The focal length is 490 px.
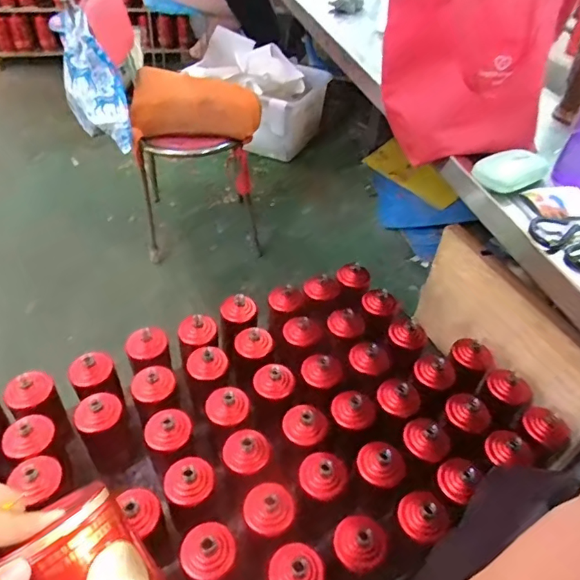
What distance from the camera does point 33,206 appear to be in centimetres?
163.8

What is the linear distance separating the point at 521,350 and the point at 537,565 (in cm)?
92.0

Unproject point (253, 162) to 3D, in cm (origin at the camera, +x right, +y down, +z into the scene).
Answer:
(-16.7, -58.9, 224.4)

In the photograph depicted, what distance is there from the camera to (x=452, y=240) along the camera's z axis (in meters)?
1.162

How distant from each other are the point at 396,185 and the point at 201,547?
63.05 inches

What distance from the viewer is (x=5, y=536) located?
0.833 feet

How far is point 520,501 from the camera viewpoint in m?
0.775

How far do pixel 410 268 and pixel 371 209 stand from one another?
356 mm

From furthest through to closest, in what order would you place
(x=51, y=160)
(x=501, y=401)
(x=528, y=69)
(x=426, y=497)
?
(x=51, y=160) > (x=501, y=401) > (x=426, y=497) > (x=528, y=69)

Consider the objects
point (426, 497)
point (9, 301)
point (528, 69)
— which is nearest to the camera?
point (528, 69)

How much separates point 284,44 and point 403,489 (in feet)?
6.392

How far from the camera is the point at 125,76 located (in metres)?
1.431

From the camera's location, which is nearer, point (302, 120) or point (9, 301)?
point (9, 301)

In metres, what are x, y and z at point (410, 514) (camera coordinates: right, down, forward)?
(0.196, 0.365, 0.805)

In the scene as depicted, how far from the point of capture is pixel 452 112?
72.7cm

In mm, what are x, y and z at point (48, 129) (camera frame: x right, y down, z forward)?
(-978, -651, 1978)

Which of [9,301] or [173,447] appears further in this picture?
[9,301]

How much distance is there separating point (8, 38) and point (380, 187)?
1944mm

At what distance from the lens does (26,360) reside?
4.077ft

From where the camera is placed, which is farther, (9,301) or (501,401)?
(9,301)

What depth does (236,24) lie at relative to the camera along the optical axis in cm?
226.8

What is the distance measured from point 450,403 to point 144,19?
2.410 meters

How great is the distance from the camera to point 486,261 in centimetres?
113.1
